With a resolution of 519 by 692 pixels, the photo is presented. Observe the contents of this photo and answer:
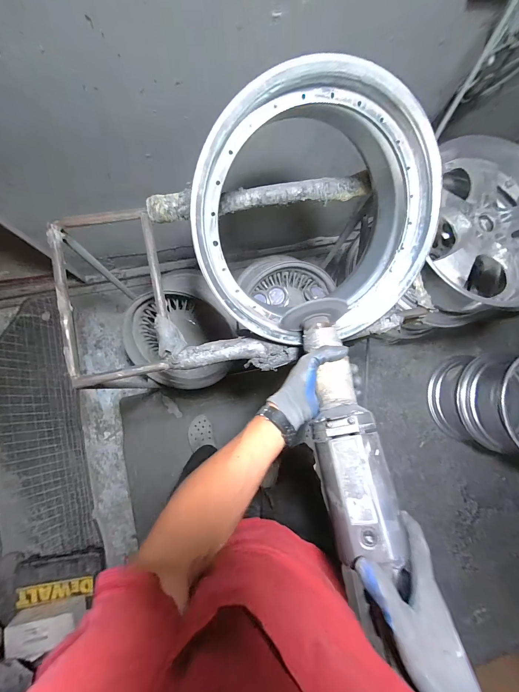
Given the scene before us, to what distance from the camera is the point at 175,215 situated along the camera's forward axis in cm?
59.9

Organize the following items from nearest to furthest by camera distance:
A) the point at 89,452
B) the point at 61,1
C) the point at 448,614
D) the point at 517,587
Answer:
the point at 448,614 → the point at 61,1 → the point at 89,452 → the point at 517,587

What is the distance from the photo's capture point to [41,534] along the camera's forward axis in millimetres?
1093

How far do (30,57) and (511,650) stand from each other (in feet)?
7.87

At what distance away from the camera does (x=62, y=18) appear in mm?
449

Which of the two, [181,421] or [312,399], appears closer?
[312,399]

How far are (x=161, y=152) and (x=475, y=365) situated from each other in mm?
1281

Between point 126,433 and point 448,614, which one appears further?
point 126,433

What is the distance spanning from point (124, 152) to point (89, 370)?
0.86 meters

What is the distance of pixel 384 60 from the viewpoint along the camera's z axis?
62.1 centimetres

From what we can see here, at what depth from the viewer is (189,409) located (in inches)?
48.95

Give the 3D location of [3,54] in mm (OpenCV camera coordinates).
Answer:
(-413, -470, 463)

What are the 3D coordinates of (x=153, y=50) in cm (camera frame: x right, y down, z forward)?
(-19.5, -54.2, 52.8)

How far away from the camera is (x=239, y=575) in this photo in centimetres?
28.7

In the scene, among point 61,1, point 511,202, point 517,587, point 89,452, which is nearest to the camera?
point 61,1

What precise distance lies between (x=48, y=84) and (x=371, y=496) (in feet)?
2.85

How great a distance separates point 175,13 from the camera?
0.50 m

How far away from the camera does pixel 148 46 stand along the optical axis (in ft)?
1.71

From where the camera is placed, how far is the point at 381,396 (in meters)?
1.30

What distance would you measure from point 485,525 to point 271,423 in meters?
1.47

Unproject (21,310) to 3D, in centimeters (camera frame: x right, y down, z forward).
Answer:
(-99.6, -14.9, 120.1)

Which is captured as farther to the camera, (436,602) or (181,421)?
(181,421)

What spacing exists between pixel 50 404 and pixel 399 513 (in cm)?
130.7
